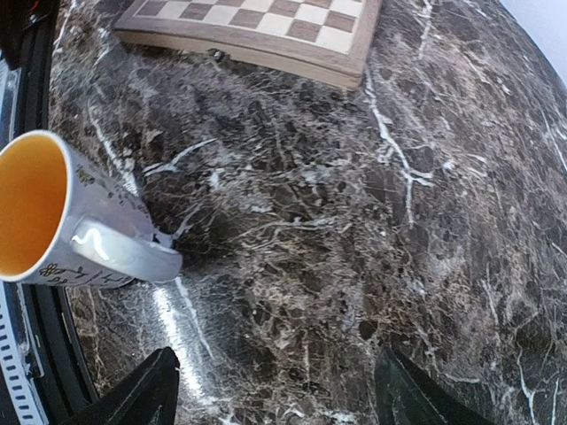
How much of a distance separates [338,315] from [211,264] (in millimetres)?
108

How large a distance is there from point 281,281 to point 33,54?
46.5 centimetres

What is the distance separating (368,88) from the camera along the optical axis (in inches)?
10.83

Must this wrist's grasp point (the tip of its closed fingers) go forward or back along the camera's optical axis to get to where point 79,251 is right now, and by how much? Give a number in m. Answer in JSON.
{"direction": "forward", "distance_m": 0.037}

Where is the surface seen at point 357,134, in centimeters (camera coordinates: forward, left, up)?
(26.2, -7.4, 7.2)

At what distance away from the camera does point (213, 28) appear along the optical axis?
0.871 ft

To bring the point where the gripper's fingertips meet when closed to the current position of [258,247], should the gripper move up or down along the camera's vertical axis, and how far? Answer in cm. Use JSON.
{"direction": "up", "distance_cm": 2.5}

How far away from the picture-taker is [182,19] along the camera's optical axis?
0.271 meters

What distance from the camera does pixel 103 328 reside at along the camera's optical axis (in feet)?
0.722

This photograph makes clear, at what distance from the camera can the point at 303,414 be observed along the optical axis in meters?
0.204

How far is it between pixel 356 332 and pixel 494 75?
0.348 meters

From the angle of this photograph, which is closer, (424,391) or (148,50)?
(424,391)

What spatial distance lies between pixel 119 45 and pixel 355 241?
0.345 meters

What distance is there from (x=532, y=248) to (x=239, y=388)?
1.019ft

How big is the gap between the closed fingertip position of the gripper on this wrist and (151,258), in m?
0.090

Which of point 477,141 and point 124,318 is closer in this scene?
point 124,318

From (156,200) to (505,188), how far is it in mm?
339

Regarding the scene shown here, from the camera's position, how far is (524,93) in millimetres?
282

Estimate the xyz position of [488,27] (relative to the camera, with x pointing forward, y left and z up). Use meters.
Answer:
(0.311, -0.313, 0.273)

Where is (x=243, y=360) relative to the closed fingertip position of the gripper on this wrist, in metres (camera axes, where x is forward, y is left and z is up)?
(0.123, 0.025, -0.063)

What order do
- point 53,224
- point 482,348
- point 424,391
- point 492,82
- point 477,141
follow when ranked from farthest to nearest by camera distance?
point 492,82 → point 477,141 → point 482,348 → point 53,224 → point 424,391

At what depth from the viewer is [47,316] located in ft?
0.724

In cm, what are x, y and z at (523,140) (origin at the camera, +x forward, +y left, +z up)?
(26.4, -28.8, 8.5)

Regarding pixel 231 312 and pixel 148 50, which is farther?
pixel 148 50

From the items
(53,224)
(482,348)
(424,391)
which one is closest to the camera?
(424,391)

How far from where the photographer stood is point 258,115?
0.267 metres

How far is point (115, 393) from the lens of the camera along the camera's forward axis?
6.3 cm
